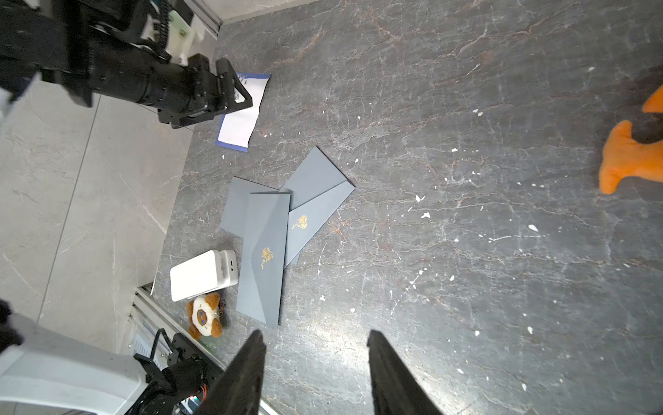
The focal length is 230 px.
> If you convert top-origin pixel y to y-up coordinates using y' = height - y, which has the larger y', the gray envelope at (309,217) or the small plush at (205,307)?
the gray envelope
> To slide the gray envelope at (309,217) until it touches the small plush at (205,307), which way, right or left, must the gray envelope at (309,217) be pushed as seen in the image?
left
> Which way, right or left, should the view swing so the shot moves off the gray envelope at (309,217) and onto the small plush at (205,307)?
left
